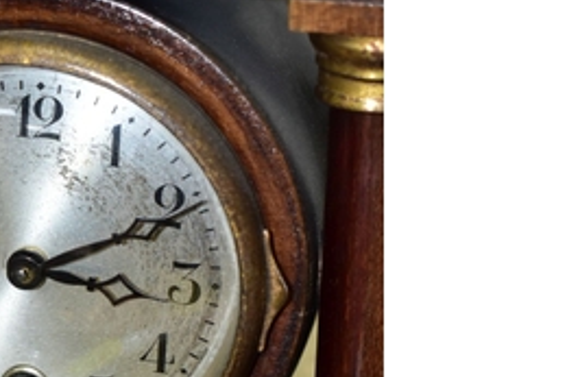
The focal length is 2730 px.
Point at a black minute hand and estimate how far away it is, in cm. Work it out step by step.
Pixel: (118, 238)
Opposite edges: (44, 266), (199, 205)
Size in pixels = √((199 − 44)² + (266 − 205)²) = 167 px
Actual size ≈ 3.8 cm
Distance = focal length × actual size / size in pixels = 2730 × 3.8 / 167 = 62.1 cm
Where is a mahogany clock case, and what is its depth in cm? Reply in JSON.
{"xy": [184, 55], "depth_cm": 60.6}
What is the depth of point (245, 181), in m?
0.61
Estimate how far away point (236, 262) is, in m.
0.61
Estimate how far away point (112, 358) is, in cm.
63.3
